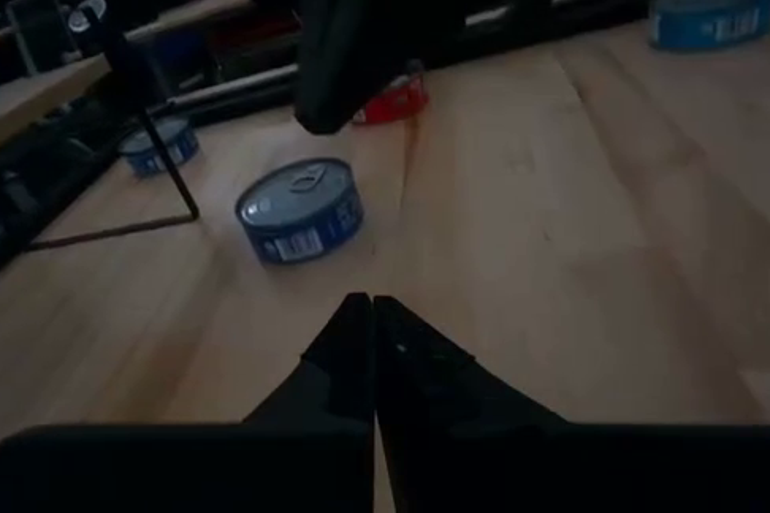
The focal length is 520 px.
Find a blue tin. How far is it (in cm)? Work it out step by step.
Location: (298, 206)
Edges: (245, 230), (356, 193)
Apparent span = √((356 - 245)² + (230 - 193)²) = 117 px
Actual span ≈ 7.7 cm
Distance = focal length × actual span / apparent span = 520 × 7.7 / 117 = 34.2 cm
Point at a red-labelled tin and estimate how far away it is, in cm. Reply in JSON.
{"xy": [400, 102], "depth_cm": 47.5}
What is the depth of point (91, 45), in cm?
131.1
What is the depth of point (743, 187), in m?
0.27
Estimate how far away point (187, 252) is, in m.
0.39
